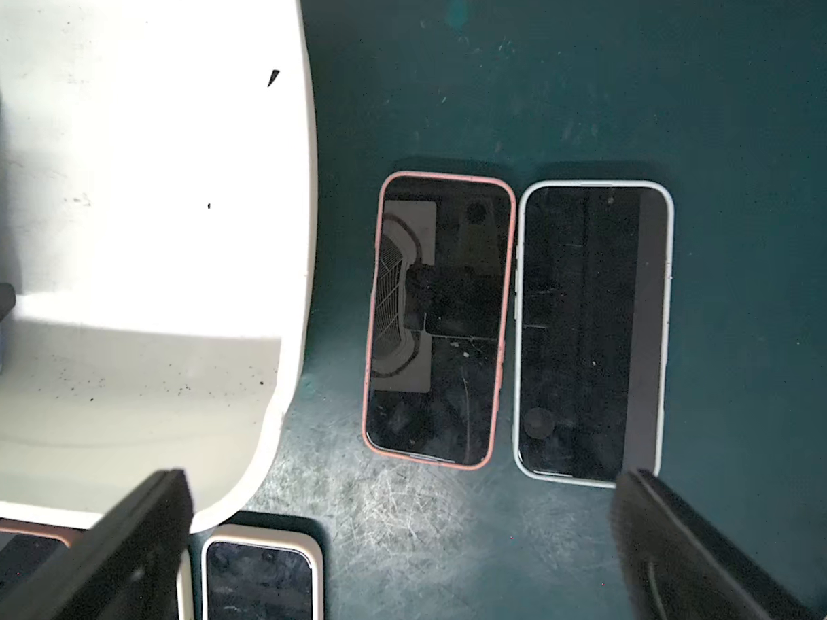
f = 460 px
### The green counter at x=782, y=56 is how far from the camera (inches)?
approximately 9.1 inches

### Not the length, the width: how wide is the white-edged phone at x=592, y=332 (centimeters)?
approximately 7.7 centimeters

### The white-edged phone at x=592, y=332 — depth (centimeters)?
approximately 24.8 centimeters

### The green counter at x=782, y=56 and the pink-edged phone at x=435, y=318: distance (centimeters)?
approximately 21.6 centimeters

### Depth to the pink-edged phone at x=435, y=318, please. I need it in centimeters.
approximately 25.8 centimeters

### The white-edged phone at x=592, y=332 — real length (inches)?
approximately 6.1 inches

